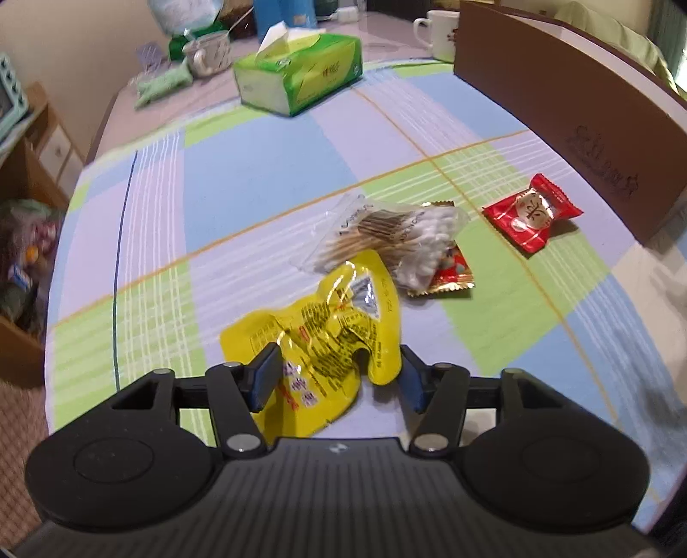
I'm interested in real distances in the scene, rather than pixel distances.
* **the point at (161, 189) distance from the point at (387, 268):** 240 millimetres
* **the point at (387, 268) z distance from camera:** 174 millimetres
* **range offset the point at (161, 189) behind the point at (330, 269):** 75 millimetres
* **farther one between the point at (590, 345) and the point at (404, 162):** The point at (404, 162)
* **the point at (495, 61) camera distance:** 284 millimetres
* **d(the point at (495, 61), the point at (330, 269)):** 327 millimetres
